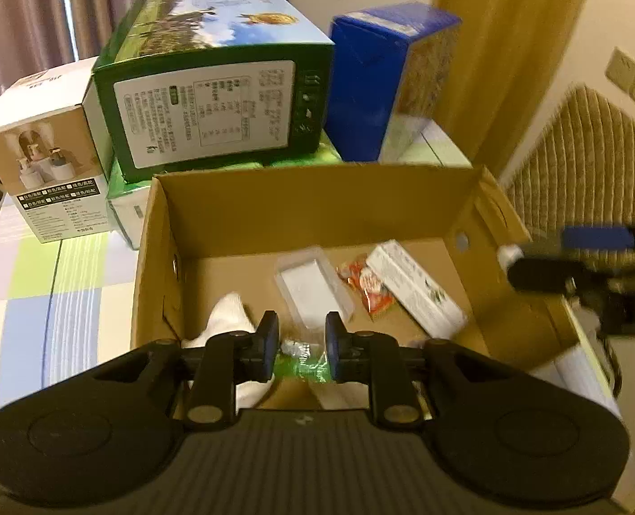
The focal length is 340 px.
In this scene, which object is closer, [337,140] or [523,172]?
[337,140]

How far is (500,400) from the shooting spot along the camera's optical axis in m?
0.06

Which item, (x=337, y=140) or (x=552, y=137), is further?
(x=552, y=137)

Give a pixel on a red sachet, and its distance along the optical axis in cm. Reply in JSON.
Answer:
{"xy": [366, 284], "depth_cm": 36.1}

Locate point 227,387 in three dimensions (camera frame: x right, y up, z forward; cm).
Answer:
(-2.1, -3.0, 7.2)

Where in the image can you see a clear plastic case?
(313,284)

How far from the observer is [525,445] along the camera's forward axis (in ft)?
0.15

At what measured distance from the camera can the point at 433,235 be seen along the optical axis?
1.355 feet

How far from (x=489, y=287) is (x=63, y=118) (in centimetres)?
47.0

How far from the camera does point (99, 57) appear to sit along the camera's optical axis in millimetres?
196

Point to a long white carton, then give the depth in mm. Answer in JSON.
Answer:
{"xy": [415, 293], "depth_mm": 344}

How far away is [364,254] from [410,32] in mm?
258

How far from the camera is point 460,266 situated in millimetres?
392

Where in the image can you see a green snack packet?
(301, 362)

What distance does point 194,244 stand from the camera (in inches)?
13.29

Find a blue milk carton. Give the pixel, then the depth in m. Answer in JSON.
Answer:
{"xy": [375, 83], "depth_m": 0.323}

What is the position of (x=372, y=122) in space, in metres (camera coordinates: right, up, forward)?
(0.064, 0.155, 0.363)

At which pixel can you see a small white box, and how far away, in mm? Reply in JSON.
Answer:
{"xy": [44, 146], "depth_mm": 236}

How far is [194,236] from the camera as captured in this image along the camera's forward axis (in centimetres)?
32.6

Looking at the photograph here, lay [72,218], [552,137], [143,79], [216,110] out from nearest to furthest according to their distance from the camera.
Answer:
[143,79] < [216,110] < [72,218] < [552,137]

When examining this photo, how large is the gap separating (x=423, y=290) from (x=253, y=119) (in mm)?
241

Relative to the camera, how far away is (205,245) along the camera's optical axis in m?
0.34
